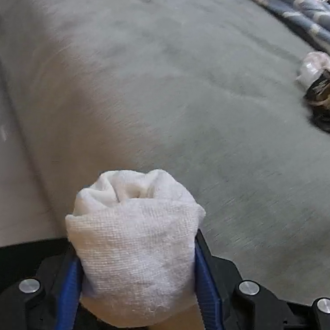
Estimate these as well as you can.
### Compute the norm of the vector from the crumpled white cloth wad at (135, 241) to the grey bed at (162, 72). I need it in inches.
8.2 inches

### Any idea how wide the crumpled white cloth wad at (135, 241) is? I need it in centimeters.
4.6 centimeters

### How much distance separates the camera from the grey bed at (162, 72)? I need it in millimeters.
264 millimeters

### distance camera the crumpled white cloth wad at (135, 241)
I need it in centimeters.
9.6 centimeters

